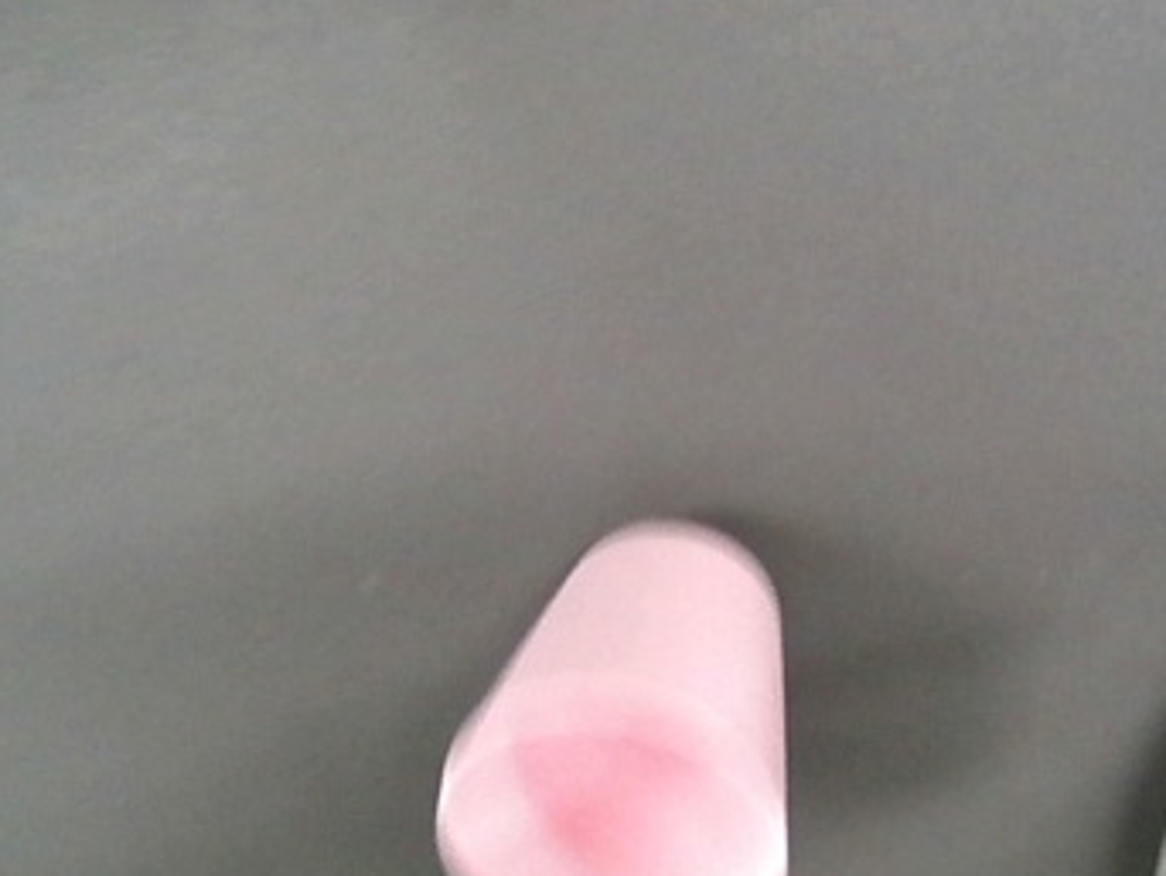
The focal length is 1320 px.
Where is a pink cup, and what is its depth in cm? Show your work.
Location: (629, 690)
Edges: (451, 748), (782, 748)
Apparent size = 782 - 451 = 331 px
True size: about 5.9 cm
Depth = focal length * true size / apparent size = 1320 * 5.9 / 331 = 23.5 cm
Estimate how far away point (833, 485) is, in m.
0.343
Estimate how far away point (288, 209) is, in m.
0.325
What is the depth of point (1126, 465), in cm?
34.0
